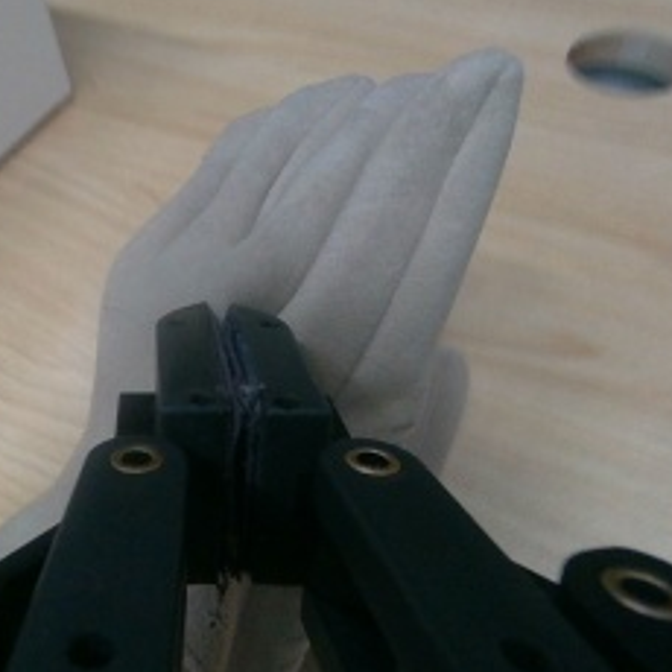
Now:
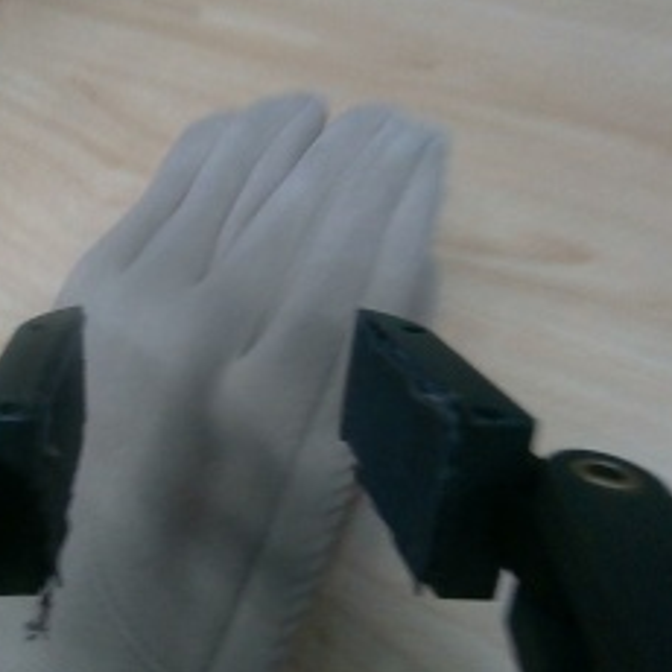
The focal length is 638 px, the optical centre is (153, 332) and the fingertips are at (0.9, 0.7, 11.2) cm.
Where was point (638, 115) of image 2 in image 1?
[635, 224]
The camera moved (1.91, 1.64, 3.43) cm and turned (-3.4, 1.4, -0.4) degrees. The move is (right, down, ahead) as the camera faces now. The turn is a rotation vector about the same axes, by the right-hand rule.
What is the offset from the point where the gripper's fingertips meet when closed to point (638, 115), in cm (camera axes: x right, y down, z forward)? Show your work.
Same point in image 1: (635, 224)
Lens distortion: small
With the camera's turn undone = (635, 224) rotated by (3.4, -1.4, 0.4) degrees = (617, 190)
Disparity in y = 190 - 115 = 75 px
Pixels from centre = 190 - 332 = -142 px
Depth = (focal length * move down - pixels from centre * move ahead) / disparity = (638 * 1.64 - (-142) * 3.43) / 75 = (1046.32 - (-487.06)) / 75 = 1533.38 / 75 = 20.4 cm
Right of the camera: about 15.7 cm
Down from the camera: about -7.1 cm
Offset = (right, down, depth) - fingertips = (15.7, -7.1, 20.4) - (0.9, 0.7, 11.2) = (14.8, -7.8, 9.2) cm
Between the fingers? no
